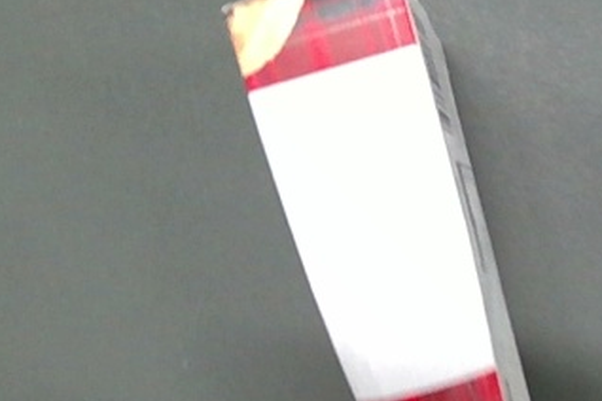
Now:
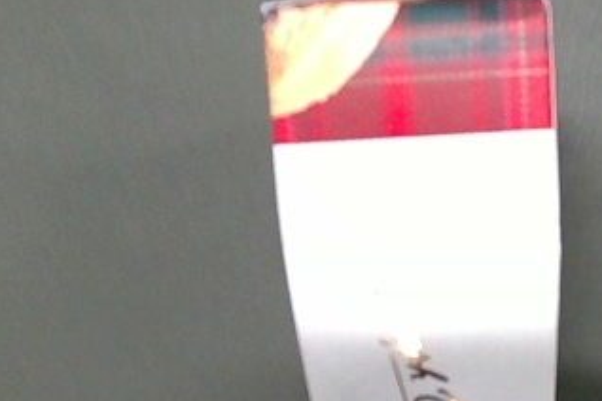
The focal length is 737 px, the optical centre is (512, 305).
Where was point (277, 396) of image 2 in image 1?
hidden
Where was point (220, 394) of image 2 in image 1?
[246, 204]
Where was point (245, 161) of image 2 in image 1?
hidden
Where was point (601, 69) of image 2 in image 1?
out of view
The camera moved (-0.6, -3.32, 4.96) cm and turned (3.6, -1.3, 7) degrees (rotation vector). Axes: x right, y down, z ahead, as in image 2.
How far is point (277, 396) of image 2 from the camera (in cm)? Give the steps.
Match in image 1: hidden, so can't triangulate
Depth by eye: about 20.6 cm
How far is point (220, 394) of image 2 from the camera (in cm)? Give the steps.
Match in image 1: (246, 204)
Lens distortion: small
Without the rotation = (246, 204) rotated by (-3.6, 1.3, -7) degrees = (259, 283)
Shift in y = 283 - 394 = -111 px
Pixels from centre = 283 - 305 = -22 px
Depth = (focal length * move down - pixels from centre * move ahead) / shift = (737 * (-3.32) - (-22) * 4.96) / (-111) = (-2446.84 - (-109.12)) / (-111) = -2337.72 / (-111) = 21.1 cm
